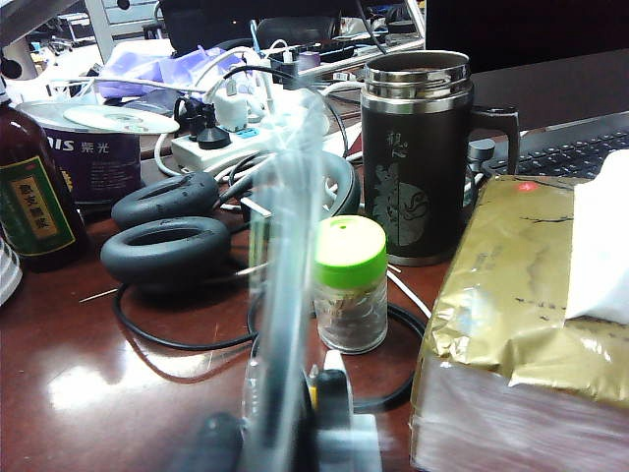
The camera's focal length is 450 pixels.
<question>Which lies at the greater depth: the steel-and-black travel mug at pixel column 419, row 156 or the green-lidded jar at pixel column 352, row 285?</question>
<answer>steel-and-black travel mug</answer>
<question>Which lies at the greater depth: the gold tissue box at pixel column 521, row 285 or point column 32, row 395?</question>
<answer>point column 32, row 395</answer>
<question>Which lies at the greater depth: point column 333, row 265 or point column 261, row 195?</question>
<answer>point column 261, row 195</answer>
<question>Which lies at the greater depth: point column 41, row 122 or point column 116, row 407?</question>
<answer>point column 41, row 122</answer>
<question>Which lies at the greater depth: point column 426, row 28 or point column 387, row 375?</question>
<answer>point column 426, row 28</answer>
